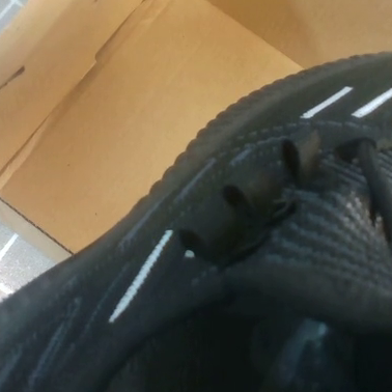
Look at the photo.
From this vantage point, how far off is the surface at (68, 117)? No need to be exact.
Roughly 38 cm.
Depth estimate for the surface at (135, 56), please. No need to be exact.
About 40 cm from the camera.
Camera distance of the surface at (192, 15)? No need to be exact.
I'd estimate 41 cm.
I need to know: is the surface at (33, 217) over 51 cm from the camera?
no
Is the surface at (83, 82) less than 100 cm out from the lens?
yes
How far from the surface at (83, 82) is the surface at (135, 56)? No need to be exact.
Looks like 4 cm.
